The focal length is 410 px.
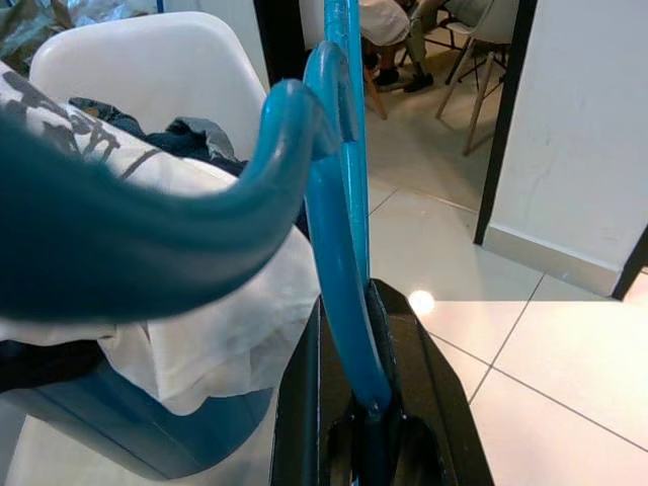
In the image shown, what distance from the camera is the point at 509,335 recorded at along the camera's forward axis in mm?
954

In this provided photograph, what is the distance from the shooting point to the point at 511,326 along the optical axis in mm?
968

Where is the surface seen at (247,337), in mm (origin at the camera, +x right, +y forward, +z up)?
(-51, 281, -69)

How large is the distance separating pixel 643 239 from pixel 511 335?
0.342m

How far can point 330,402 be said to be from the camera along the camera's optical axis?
0.064 meters

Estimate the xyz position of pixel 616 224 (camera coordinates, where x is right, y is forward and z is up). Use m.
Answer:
(0.642, 0.892, 0.028)

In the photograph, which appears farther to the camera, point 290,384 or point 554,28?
point 554,28

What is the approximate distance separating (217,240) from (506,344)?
3.350 ft

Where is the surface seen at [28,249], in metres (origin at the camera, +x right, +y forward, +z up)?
(-0.034, 0.047, -0.001)

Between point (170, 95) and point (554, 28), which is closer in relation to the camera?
point (170, 95)

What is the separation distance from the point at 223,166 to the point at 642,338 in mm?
1026

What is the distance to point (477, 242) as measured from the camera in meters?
1.147

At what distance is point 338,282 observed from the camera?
6.2 centimetres

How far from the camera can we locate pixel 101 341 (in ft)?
0.820

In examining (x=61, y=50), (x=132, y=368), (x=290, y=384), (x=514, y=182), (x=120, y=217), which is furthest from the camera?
(x=514, y=182)

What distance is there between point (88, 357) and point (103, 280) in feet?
0.841

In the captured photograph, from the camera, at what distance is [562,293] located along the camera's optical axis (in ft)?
3.334

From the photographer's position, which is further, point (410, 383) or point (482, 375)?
point (482, 375)

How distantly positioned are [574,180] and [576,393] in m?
0.453

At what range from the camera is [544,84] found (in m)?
0.843

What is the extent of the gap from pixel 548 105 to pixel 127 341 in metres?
0.914

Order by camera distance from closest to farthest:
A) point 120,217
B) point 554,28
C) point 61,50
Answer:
point 120,217
point 61,50
point 554,28

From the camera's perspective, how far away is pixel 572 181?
0.903 metres
